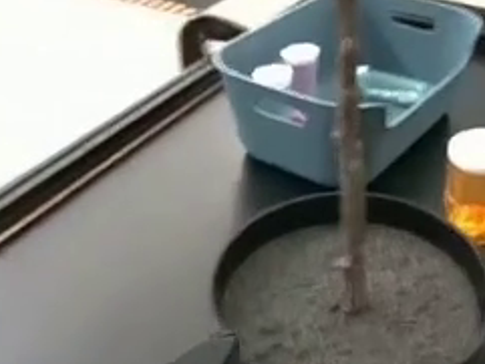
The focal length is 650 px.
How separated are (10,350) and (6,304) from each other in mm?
40

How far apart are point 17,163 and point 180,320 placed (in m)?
1.713

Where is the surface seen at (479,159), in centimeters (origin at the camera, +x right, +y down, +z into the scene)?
(14.7, -1.4, 39.1)

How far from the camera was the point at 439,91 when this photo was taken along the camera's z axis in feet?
1.632

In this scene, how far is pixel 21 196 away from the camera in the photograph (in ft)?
1.594

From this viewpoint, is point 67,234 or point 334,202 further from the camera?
point 67,234

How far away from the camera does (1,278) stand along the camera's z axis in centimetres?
43.8

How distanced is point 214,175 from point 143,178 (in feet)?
0.175

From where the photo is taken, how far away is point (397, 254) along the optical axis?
301 millimetres

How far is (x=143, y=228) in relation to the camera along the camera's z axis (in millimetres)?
468

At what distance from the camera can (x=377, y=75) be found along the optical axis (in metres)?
0.588

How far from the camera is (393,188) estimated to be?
479mm

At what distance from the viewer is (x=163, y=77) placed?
233.8 centimetres

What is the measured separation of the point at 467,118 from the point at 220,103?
0.720 feet

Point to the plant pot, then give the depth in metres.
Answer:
(353, 314), 0.274 metres

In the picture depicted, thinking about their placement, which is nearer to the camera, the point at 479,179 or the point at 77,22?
the point at 479,179

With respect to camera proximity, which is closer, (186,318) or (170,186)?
(186,318)

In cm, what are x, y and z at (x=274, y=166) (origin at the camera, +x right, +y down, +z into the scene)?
(2.7, -1.2, 51.5)
